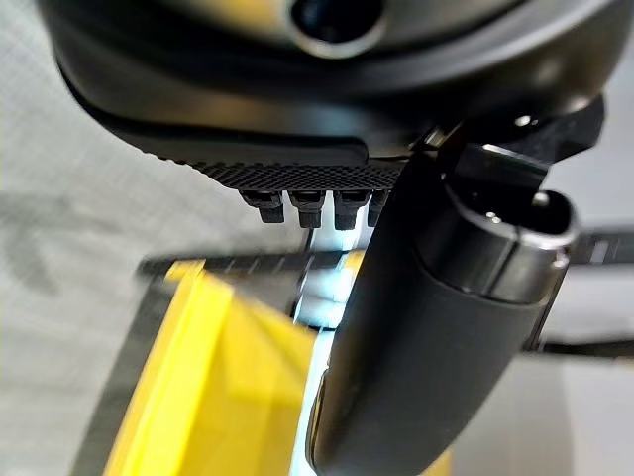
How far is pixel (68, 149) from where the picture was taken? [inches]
23 in

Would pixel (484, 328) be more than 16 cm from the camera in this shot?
nope

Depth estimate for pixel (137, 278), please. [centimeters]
69 cm

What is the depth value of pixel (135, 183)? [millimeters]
689 mm

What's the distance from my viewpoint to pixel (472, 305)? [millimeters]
63 mm

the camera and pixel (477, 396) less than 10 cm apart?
yep

